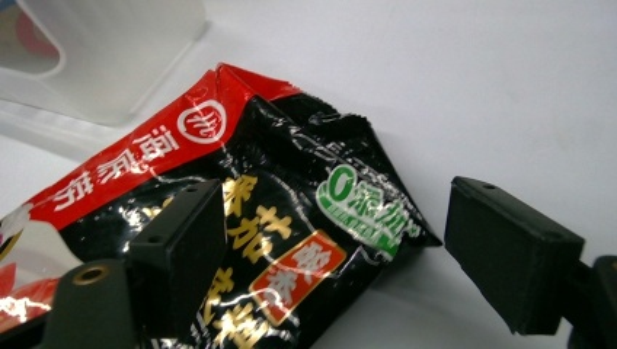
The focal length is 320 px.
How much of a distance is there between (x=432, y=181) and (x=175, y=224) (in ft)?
0.38

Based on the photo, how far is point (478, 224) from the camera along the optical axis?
0.08 meters

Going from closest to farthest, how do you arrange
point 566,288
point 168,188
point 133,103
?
point 566,288
point 168,188
point 133,103

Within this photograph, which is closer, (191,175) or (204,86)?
(191,175)

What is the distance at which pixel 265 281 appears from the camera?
0.352 ft

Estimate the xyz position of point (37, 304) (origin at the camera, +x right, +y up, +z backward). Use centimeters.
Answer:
(-9.5, -4.6, -11.1)

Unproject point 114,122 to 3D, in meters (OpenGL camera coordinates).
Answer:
(-0.136, 0.036, -0.221)

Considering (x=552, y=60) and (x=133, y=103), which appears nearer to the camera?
(x=552, y=60)

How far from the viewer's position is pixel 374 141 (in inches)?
5.14

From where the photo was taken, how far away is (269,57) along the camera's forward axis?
8.72 inches

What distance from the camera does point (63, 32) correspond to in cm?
16.5

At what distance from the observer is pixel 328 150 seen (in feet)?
0.41

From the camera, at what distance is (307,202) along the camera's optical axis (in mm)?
118

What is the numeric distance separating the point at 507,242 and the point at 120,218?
137mm

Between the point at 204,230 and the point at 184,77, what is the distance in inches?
7.34

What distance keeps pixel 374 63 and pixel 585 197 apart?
12.5cm

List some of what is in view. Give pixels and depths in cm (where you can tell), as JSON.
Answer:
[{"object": "packet", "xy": [240, 197], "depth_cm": 13.5}, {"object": "clear bin", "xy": [117, 66]}]

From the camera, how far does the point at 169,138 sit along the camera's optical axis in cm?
15.5
